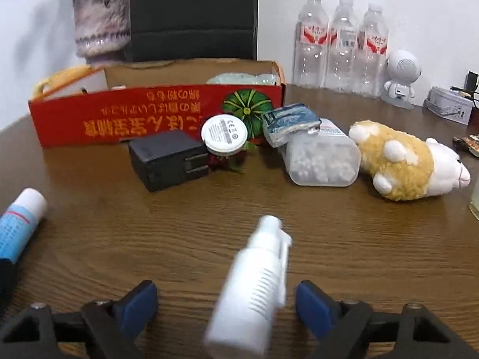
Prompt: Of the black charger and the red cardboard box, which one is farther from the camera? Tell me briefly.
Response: The red cardboard box is the more distant one.

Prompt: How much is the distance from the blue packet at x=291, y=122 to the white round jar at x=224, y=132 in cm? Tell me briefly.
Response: Just about 6.0 cm.

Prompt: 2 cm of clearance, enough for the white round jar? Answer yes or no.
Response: No

